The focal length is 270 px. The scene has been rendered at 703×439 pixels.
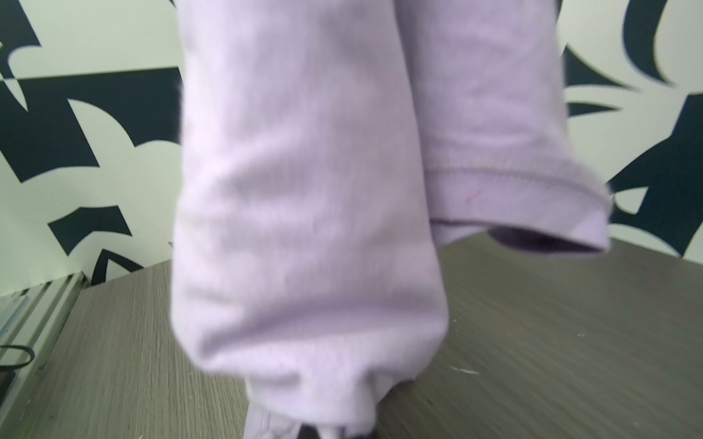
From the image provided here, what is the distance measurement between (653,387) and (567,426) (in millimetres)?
83

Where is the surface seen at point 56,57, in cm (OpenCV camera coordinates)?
(-44.0, -22.8, 37.7)

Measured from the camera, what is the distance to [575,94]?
1.336 ft

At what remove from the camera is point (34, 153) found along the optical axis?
397 millimetres

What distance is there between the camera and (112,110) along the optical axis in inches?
16.92

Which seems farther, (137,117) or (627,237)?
(137,117)

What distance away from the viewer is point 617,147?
385 mm

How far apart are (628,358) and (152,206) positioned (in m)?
0.697

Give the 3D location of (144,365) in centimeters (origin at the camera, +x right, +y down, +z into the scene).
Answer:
(-22.8, 15.1, 27.9)

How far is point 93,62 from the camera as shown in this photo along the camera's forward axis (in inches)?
15.74

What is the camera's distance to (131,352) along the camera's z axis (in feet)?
0.971

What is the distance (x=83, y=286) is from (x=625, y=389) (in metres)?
0.740

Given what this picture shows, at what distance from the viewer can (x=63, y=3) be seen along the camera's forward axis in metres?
0.365

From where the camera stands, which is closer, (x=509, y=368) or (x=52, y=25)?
(x=509, y=368)

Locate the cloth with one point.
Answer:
[303,230]

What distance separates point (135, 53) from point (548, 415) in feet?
2.221

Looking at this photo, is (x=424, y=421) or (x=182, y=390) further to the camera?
(x=182, y=390)

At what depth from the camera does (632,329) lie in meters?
0.265
